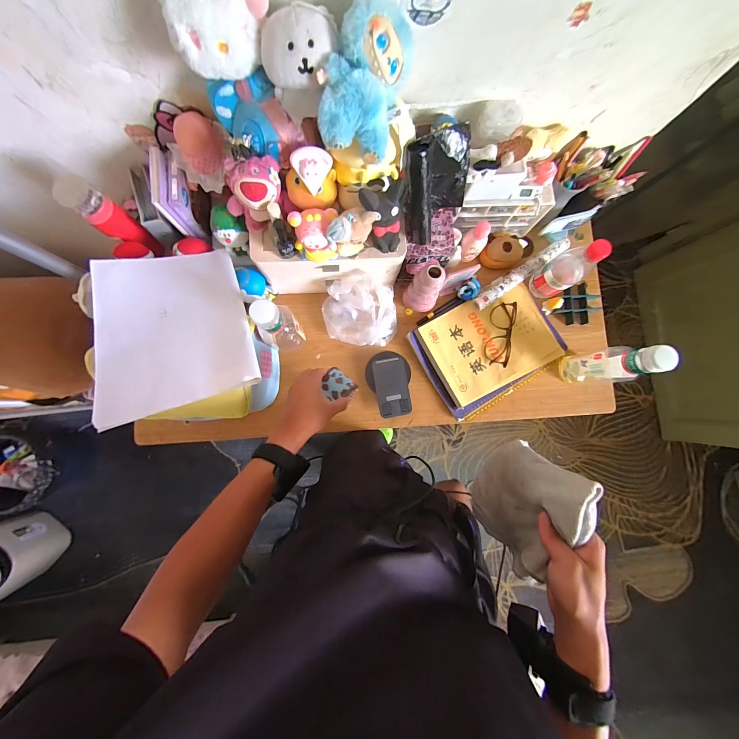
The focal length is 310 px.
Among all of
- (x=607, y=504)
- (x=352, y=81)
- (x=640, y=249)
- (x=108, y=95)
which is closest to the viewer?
(x=352, y=81)

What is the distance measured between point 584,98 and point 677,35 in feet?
0.343

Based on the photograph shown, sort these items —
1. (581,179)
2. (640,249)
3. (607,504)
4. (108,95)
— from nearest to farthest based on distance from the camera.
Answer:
(108,95), (581,179), (607,504), (640,249)

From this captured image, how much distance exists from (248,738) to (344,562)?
0.124 metres

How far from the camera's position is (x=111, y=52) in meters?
0.373

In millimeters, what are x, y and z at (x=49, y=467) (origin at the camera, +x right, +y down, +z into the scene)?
(-1104, 338, 1071)

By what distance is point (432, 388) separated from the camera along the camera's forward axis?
65.6 cm

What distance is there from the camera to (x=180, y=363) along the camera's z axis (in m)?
0.437

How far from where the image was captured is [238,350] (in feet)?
1.453

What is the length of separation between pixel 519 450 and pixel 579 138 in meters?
0.577

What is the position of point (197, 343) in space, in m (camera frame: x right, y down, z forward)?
(-0.250, -0.037, 0.452)

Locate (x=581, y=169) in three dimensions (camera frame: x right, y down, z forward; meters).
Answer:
(0.394, -0.371, 0.576)

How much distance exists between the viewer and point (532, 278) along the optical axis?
679mm

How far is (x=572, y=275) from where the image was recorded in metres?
0.619

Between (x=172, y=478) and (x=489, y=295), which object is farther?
(x=172, y=478)

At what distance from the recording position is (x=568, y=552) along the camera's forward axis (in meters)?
0.315

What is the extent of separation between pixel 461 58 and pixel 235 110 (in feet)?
1.024

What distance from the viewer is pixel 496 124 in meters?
0.473

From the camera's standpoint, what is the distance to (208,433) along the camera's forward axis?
64.1 centimetres

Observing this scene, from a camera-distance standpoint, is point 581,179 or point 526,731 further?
point 581,179

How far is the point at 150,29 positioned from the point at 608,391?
0.940 meters

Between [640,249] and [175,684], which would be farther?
[640,249]

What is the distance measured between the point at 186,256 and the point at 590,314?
0.843 m
